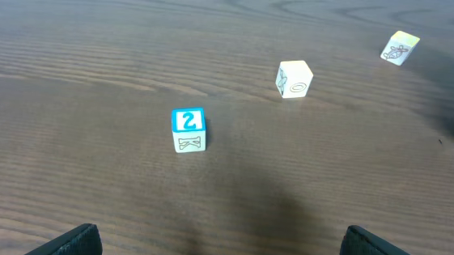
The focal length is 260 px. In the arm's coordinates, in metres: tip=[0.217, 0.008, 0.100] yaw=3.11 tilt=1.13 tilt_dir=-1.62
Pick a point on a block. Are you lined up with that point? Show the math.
Block: pixel (403, 41)
Where the gripper would land if lowered straight down: below the picture
Offset right in the picture ≈ 0.248 m
Offset up in the picture ≈ 0.292 m
Picture right, in the arm's axes = (cos(yaw), sin(yaw)) = (cos(3.11), sin(3.11)) = (-1.000, 0.032)
Picture up, in the arm's axes = (-sin(yaw), cos(yaw)) = (-0.032, -1.000)
Move = offset right * picture right + offset up * picture up = 0.248 * (-1.000, 0.032) + 0.292 * (-0.032, -1.000) = (-0.257, -0.284) m
Target = tip + move = (0.217, 0.008) + (-0.257, -0.284) = (-0.040, -0.276) m
Length of the move = sqrt((-0.257)^2 + (-0.284)^2) = 0.383 m
Lined up (within 0.02 m)? 0.383 >= 0.02, so no
